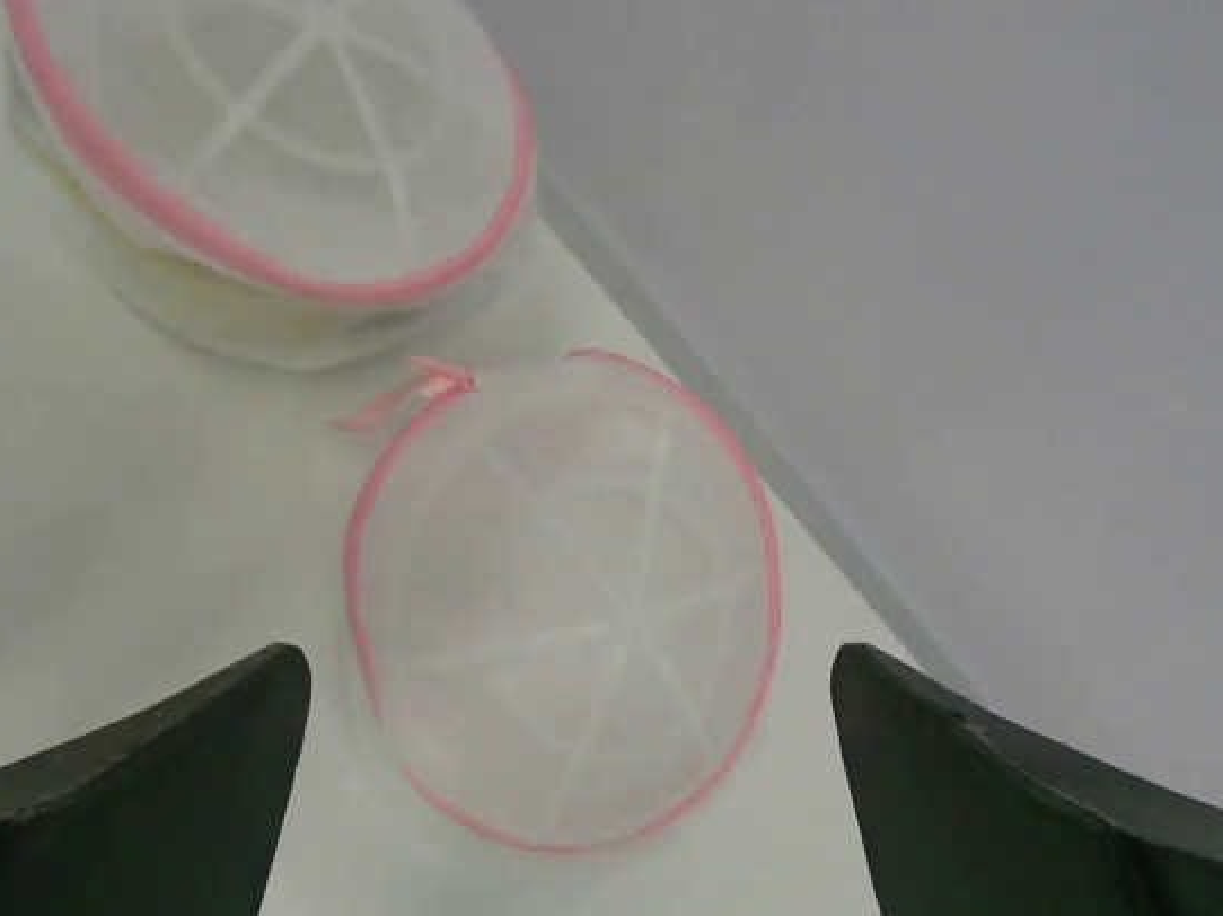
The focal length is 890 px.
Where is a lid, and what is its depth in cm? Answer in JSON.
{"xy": [328, 147], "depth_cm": 26.1}
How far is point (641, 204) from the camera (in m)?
0.416
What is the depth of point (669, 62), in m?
0.358
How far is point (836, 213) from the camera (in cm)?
36.5
